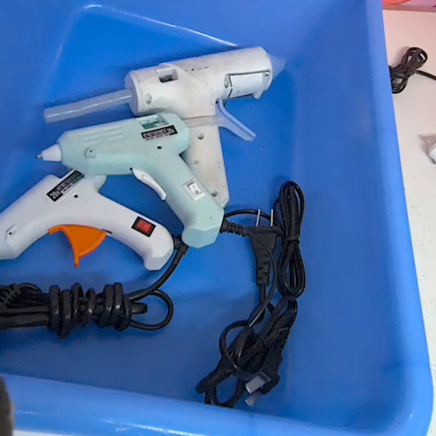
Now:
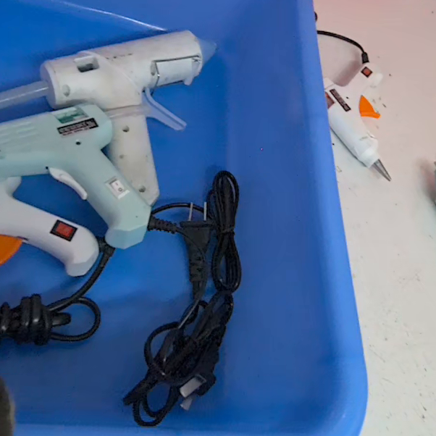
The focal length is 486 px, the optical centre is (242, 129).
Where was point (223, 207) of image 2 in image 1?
[289, 216]
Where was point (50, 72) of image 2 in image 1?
[134, 81]
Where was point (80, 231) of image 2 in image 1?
[157, 228]
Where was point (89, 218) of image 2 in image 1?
[166, 217]
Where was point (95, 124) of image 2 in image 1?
[174, 131]
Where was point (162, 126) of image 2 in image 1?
[233, 136]
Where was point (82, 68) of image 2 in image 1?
[162, 79]
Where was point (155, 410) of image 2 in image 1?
[223, 401]
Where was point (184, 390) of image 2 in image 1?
[249, 386]
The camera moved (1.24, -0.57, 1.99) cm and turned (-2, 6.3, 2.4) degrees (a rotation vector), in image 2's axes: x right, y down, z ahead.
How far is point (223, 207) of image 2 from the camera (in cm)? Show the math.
In image 1: (289, 216)
Lens distortion: small, but non-square pixels can throw off triangulation
Estimated depth ≈ 40.3 cm
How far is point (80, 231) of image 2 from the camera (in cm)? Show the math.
In image 1: (157, 228)
Lens distortion: small, but non-square pixels can throw off triangulation
Estimated depth ≈ 33.5 cm
